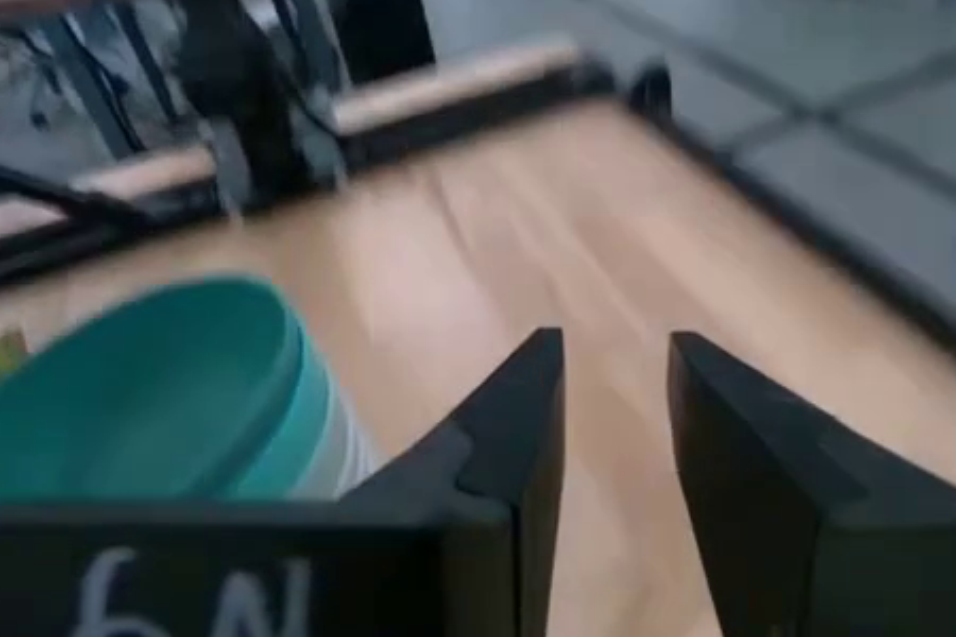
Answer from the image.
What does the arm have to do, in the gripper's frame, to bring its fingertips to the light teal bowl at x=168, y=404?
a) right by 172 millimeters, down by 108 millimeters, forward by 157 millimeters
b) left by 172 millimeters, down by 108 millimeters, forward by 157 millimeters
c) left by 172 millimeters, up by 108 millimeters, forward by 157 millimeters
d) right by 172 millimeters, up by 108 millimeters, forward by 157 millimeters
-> b
